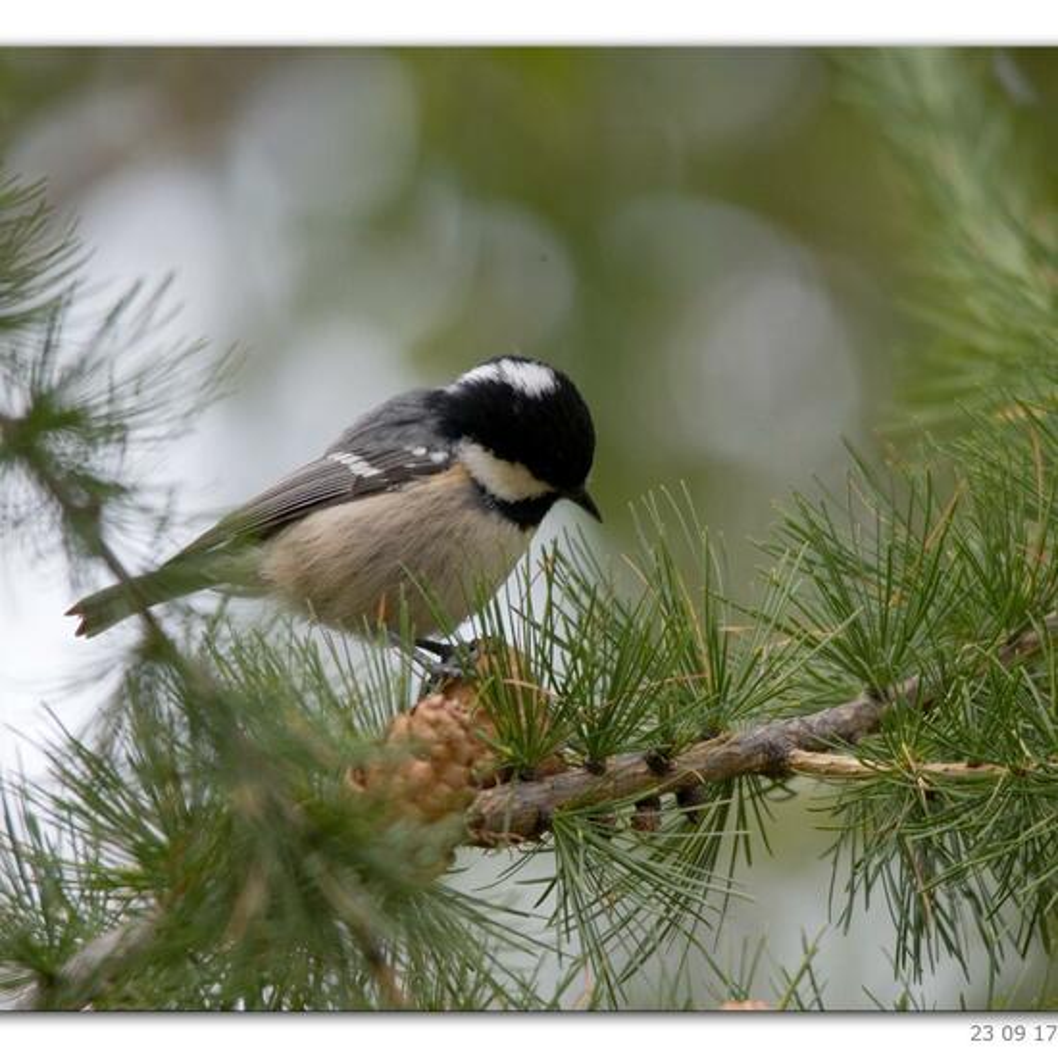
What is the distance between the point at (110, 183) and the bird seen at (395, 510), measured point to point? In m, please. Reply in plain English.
Straight-line distance, the point at (110, 183) to the bird seen at (395, 510): 0.151 m.

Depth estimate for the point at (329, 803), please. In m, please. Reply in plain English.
The estimated depth of the point at (329, 803) from the camera is 0.301 m.

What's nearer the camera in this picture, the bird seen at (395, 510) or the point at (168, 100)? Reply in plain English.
In the depth comparison of the bird seen at (395, 510) and the point at (168, 100), the closer one is the bird seen at (395, 510).

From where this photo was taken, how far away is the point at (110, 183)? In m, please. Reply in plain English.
The camera is separated from the point at (110, 183) by 0.548 m.

